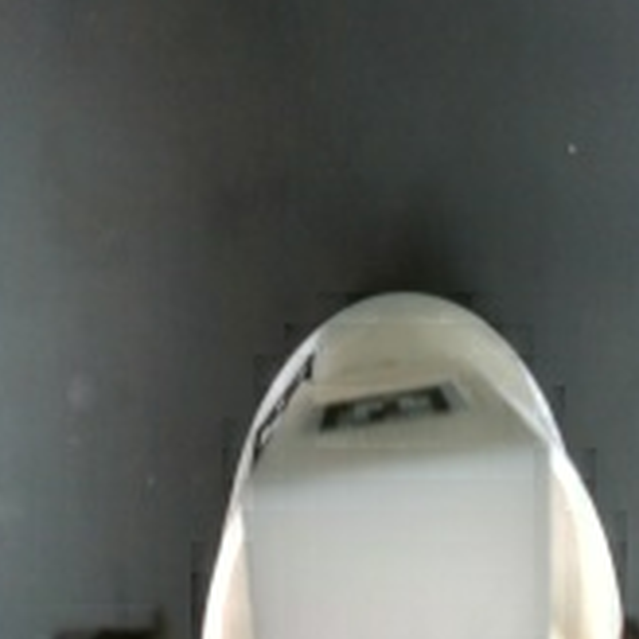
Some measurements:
The estimated depth of the spot at pixel 274,165 from the camera is 6.1 inches.
Weighing the spot at pixel 485,52 against the spot at pixel 153,590 for camera distance, the nearer is the spot at pixel 485,52.
In this image, the depth of the spot at pixel 586,395 is roughly 6.3 inches.
From the viewpoint of this photo, the spot at pixel 111,535 is 7.0 inches away.
Seen from the camera, the spot at pixel 91,504 lies at a depth of 6.9 inches.
The spot at pixel 64,60 is at a depth of 6.1 inches.
